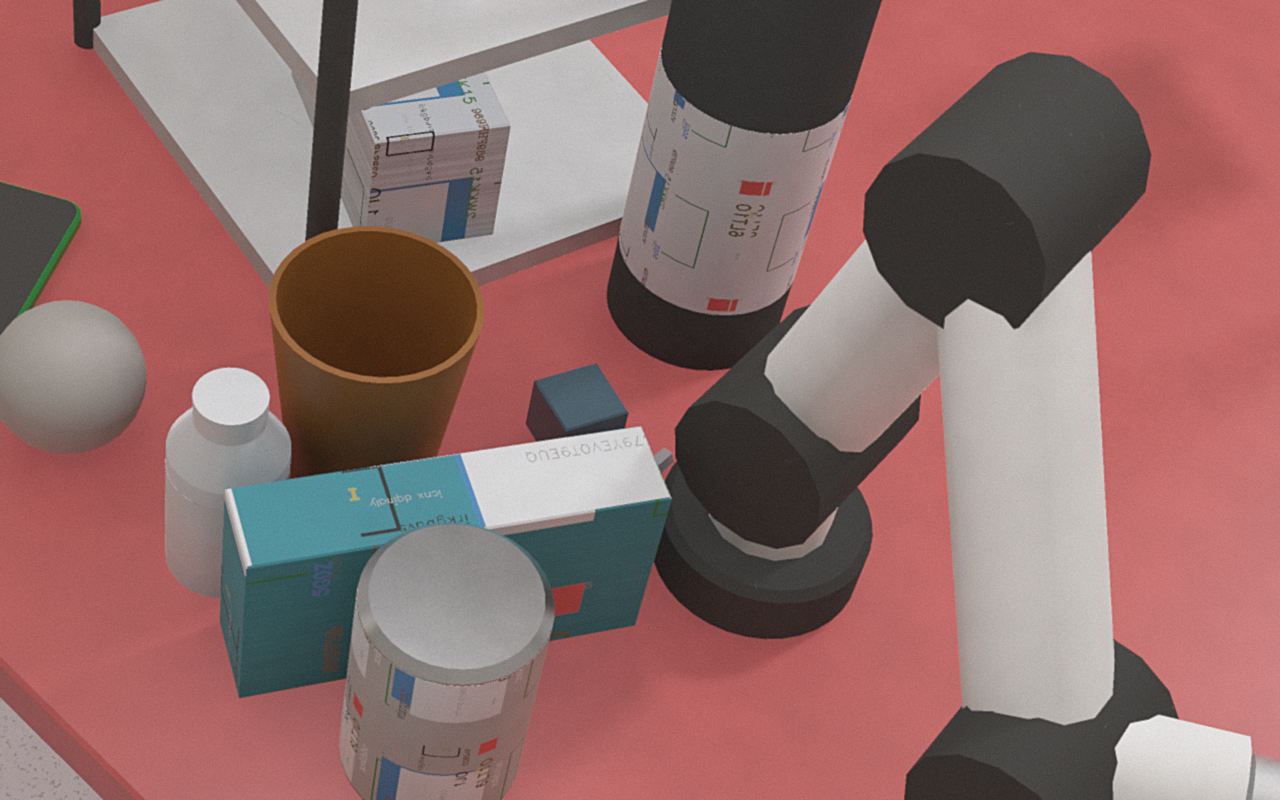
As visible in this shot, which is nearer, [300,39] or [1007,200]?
[1007,200]

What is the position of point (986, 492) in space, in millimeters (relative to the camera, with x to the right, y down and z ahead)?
(123, 33, 769)

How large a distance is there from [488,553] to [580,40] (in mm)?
270

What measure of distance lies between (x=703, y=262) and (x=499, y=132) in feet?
0.38

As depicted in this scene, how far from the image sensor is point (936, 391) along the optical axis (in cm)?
107.1

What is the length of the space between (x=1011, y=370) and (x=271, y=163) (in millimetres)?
461

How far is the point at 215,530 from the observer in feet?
2.90

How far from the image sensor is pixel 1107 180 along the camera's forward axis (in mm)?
757

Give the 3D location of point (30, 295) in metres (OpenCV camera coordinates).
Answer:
(-0.282, -0.048, 1.002)

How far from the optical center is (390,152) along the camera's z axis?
100.2 cm

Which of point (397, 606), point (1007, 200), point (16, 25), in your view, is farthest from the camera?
point (16, 25)

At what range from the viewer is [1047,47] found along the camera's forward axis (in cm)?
127.0

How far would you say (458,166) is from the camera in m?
1.02

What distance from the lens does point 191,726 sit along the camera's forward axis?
877 millimetres

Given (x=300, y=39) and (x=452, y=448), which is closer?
(x=300, y=39)

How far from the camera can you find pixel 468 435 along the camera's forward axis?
1.00 meters

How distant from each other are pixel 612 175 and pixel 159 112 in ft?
0.76
